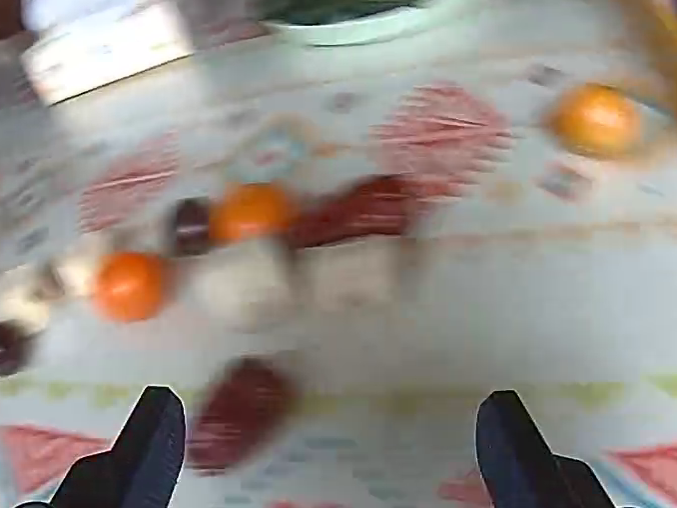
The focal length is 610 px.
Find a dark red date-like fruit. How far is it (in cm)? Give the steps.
Location: (242, 409)
Opposite edges: (208, 394), (265, 442)
Size in the image = sqrt((265 - 208)^2 + (442 - 394)^2) = 75 px
Actual size: about 2.4 cm
Depth = focal length * actual size / size in the image = 610 * 2.4 / 75 = 19.5 cm
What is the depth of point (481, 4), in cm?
39.0
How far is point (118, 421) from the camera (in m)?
0.227
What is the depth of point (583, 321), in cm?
19.7
